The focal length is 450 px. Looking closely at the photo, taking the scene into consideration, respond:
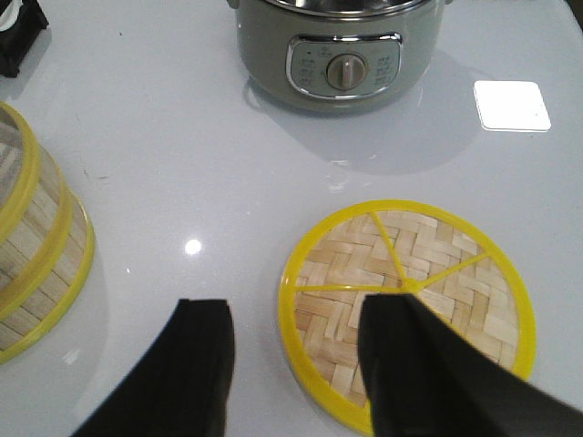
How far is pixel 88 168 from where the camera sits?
512mm

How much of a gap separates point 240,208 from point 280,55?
0.553ft

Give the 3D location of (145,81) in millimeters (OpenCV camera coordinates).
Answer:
(-189, -167, 595)

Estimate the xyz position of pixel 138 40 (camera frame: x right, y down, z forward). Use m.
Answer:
(-0.213, -0.239, 0.645)

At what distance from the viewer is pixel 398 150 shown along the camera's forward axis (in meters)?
0.52

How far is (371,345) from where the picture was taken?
9.6 cm

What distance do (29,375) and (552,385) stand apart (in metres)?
0.44

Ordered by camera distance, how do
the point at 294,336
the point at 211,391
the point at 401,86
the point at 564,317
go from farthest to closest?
the point at 401,86 > the point at 564,317 > the point at 294,336 > the point at 211,391

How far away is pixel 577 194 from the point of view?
0.48m

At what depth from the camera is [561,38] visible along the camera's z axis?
2.089ft

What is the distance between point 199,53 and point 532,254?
19.05 inches

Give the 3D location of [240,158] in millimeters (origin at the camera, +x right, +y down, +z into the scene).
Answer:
(-55, -57, 518)

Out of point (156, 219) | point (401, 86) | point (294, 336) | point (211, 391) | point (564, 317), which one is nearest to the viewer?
point (211, 391)

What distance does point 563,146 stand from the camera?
0.52 meters

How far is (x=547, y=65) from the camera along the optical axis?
0.60m

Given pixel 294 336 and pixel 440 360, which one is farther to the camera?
pixel 294 336

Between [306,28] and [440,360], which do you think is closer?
[440,360]

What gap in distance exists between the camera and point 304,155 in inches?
20.46

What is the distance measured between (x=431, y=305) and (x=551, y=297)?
0.431ft

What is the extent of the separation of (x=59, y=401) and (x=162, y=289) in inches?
4.72

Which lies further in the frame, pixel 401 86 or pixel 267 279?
pixel 401 86

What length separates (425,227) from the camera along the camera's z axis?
1.426 ft

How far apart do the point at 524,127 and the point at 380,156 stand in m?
0.18
